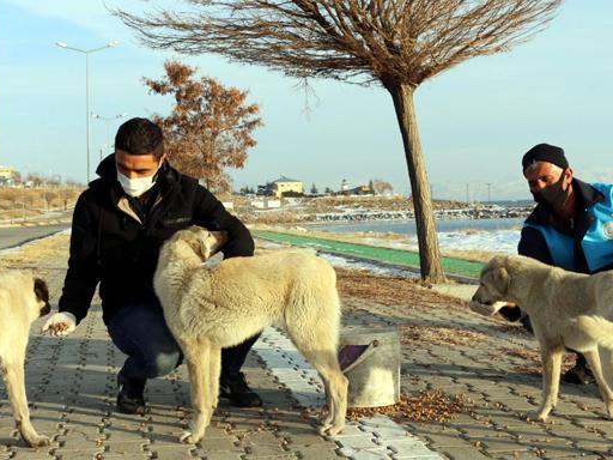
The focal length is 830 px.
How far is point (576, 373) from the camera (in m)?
6.77
